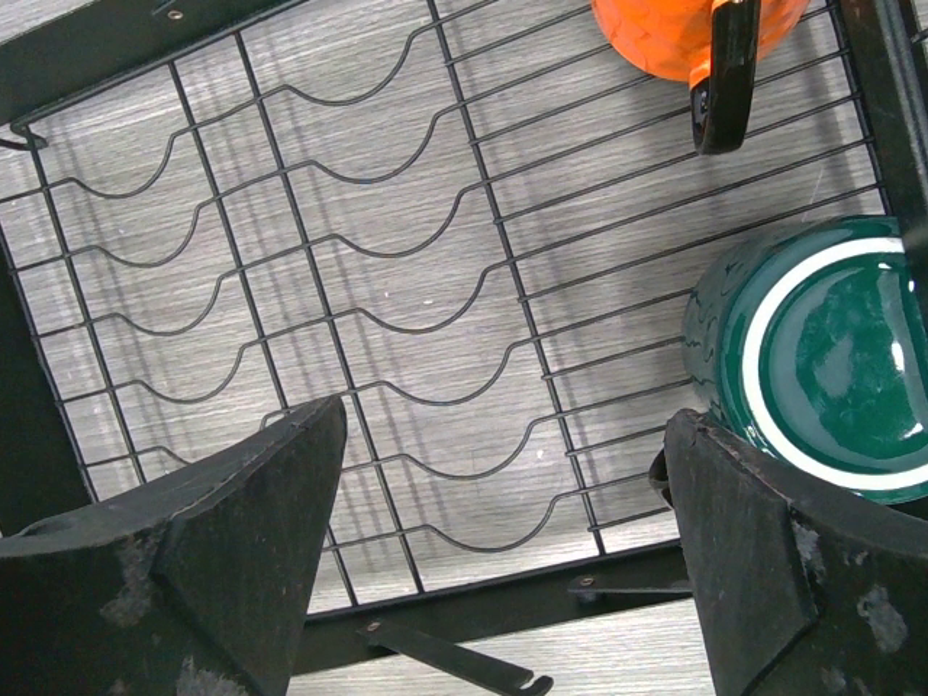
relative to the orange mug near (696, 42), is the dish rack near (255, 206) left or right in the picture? Left
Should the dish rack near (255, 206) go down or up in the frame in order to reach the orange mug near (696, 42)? Up
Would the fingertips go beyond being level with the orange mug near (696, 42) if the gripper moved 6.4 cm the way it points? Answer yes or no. No
